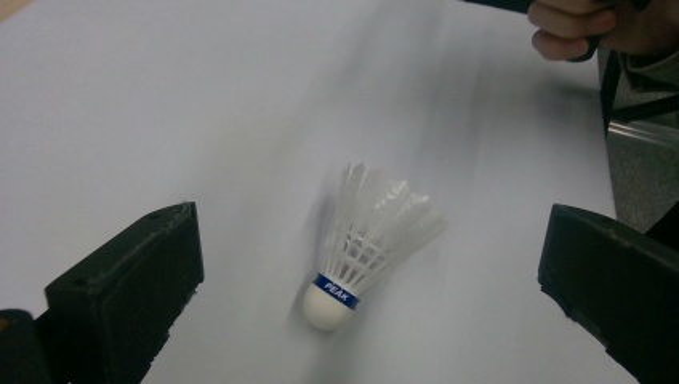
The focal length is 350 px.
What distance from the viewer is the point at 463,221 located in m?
0.223

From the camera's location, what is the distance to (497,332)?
188mm

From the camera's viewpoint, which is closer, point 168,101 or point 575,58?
point 575,58

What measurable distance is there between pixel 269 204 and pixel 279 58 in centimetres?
14.6

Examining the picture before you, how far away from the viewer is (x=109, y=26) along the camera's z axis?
0.311m

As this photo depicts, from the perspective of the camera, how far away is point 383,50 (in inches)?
12.32

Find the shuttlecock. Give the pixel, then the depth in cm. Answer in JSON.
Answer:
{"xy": [364, 240], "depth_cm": 17.1}

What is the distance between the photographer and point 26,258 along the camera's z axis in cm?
19.5

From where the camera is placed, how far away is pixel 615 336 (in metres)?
0.069

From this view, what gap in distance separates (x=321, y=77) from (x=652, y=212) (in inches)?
47.34

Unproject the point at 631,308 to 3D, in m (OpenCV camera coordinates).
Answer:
(0.056, 0.022, 0.066)

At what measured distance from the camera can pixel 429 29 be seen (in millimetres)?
334

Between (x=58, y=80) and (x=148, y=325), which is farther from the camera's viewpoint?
(x=58, y=80)

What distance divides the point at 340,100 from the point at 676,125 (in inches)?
59.98

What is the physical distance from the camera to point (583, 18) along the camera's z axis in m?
0.211

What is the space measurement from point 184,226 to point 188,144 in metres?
0.191

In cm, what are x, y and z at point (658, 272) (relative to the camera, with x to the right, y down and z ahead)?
(5.7, 1.4, 6.1)

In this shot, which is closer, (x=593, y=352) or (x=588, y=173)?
(x=593, y=352)
